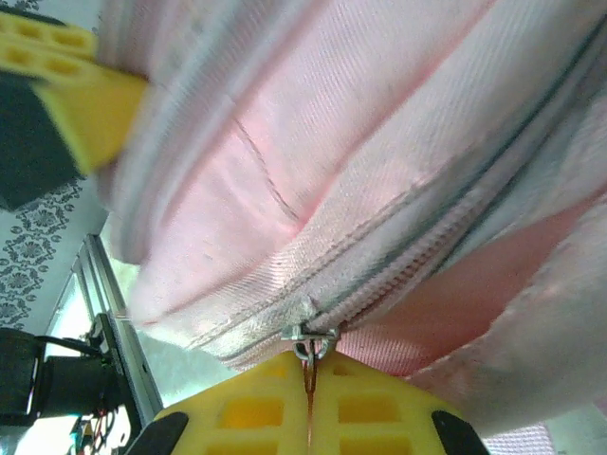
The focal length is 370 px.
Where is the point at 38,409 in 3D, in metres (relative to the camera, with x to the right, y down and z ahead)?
(-0.260, 0.174, 0.362)

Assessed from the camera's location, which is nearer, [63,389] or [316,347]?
[316,347]

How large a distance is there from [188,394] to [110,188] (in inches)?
9.13

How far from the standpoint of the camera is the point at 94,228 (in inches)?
25.42

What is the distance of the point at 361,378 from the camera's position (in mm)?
76

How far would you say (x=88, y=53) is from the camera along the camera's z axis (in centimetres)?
13.5

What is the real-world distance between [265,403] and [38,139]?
0.112 metres

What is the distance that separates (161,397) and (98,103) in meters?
0.301

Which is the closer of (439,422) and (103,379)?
(439,422)

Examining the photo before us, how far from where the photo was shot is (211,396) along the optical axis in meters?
0.069

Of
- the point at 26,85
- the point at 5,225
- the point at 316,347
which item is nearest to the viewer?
the point at 316,347

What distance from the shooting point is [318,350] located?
0.085 meters

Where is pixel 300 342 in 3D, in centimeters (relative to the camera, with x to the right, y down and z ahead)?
(-0.1, 2.5, 8.5)

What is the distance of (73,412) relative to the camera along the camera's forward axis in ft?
1.283

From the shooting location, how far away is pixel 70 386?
1.247 ft

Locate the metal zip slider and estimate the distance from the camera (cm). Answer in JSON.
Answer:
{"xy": [313, 334], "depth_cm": 8.4}

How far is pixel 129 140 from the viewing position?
0.139 m
